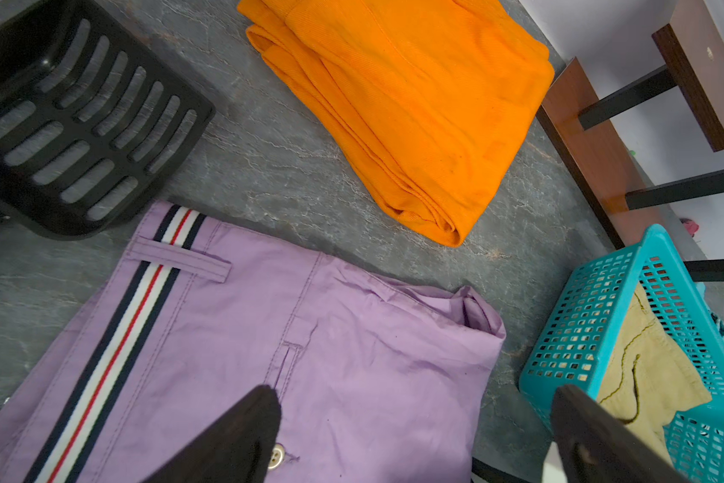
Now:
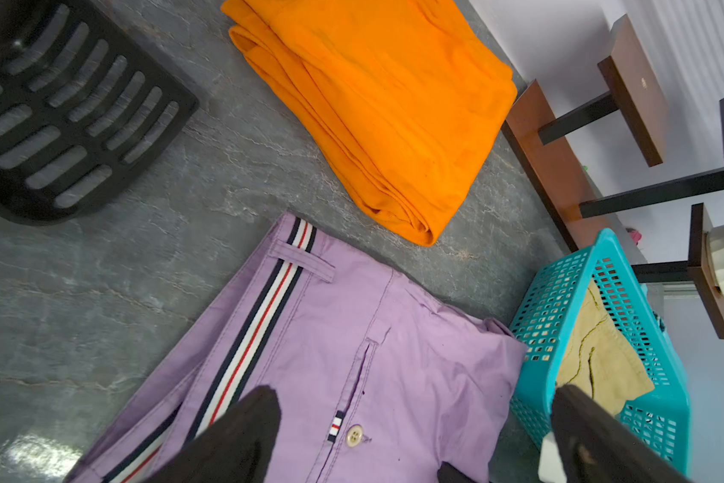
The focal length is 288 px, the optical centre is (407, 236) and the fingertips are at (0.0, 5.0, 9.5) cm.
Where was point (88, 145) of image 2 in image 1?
[115, 157]
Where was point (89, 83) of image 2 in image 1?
[114, 95]
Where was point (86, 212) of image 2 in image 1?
[117, 224]
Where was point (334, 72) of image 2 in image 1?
[352, 66]
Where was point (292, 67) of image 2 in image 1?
[310, 65]
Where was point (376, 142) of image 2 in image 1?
[398, 138]
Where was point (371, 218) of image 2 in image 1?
[394, 219]
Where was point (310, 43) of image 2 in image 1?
[326, 37]
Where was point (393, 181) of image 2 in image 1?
[416, 178]
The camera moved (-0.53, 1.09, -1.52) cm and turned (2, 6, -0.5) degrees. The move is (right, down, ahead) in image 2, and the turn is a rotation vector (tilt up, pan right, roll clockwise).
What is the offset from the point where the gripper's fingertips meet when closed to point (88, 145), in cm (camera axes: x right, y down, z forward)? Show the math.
Match in image 1: (115, 157)
Lens distortion: small
With the camera's turn undone = (115, 157) rotated by (-2, -6, 0.5) degrees = (51, 156)
Disparity in x = 51 - 88 = -37 px
Pixels from centre = 51 - 407 = -356 px
Depth = (focal length * move right - pixels from centre * move ahead) / disparity = (288 * (-0.53) - (-356) * (-1.52)) / (-37) = (-152.64 - 541.12) / (-37) = -693.76 / (-37) = 18.8 cm
Right of the camera ≈ -21.0 cm
Down from the camera ≈ -5.6 cm
Offset = (right, down, depth) - fingertips = (-21.0, -5.6, 18.8) - (0.0, 5.0, 9.5) = (-21.0, -10.6, 9.3) cm
Between the fingers? no
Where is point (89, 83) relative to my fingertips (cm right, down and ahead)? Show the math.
Match in image 1: (114, 95)
Lens distortion: small
With the camera's turn undone = (114, 95) rotated by (-2, -6, 0.5) degrees = (53, 88)
Disparity in x = 53 - 89 = -36 px
Pixels from centre = 53 - 407 = -354 px
Depth = (focal length * move right - pixels from centre * move ahead) / disparity = (288 * (-0.53) - (-354) * (-1.52)) / (-36) = (-152.64 - 538.08) / (-36) = -690.72 / (-36) = 19.2 cm
Right of the camera ≈ -21.4 cm
Down from the camera ≈ -9.6 cm
Offset = (right, down, depth) - fingertips = (-21.4, -9.6, 19.2) - (0.0, 5.0, 9.5) = (-21.4, -14.6, 9.7) cm
Between the fingers? no
